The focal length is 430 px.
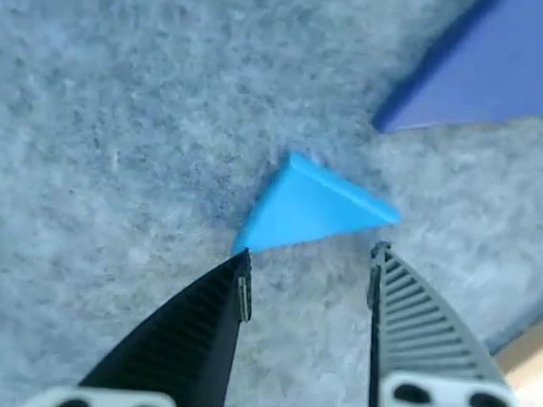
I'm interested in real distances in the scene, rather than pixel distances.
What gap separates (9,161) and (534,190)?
143 mm

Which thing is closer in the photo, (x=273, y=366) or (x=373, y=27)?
(x=373, y=27)

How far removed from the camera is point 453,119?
0.099m

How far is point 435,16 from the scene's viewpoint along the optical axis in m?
0.097

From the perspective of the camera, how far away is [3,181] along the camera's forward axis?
0.402 feet

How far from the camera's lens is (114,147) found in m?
0.116

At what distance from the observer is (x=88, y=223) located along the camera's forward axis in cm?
12.8

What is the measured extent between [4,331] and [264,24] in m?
0.135

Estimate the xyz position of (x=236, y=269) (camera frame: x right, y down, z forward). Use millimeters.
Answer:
(-10, 18, 117)

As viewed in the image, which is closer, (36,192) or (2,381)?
(36,192)

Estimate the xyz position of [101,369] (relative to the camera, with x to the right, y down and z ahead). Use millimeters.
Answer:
(-32, 32, 83)

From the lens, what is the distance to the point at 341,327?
0.470ft

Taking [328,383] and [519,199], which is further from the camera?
[328,383]

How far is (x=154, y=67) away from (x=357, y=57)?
0.049 meters

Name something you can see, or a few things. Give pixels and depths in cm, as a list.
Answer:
- small light-blue triangle (310, 207): 11.3 cm

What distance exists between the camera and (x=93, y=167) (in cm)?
11.9

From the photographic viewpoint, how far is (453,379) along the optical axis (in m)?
0.079

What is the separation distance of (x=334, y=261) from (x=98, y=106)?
0.079 meters
